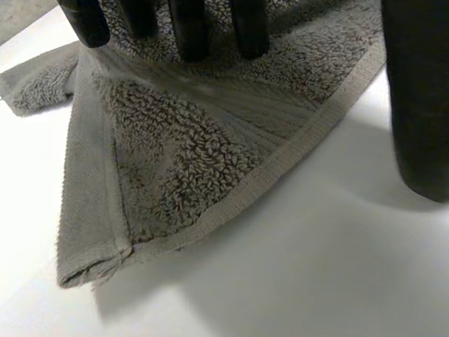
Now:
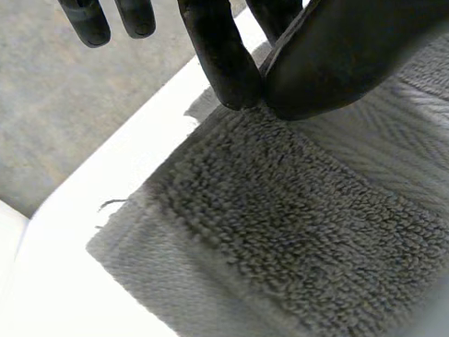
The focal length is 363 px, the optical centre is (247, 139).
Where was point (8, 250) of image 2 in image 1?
out of view
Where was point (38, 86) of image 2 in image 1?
out of view
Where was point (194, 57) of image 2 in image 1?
[12, 38]
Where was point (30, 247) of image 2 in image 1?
out of view
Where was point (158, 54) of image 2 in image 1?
out of view
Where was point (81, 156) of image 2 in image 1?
out of view
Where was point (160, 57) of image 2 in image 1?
out of view
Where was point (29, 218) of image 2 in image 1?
out of view
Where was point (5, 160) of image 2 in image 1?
out of view
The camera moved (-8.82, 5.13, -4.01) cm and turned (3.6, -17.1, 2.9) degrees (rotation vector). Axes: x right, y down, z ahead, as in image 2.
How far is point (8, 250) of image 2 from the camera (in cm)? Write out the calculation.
Same point in image 1: out of view, so can't triangulate
Depth by eye: about 51.3 cm
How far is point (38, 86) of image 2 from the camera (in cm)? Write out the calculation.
Same point in image 1: out of view, so can't triangulate
Depth by eye: about 60.4 cm
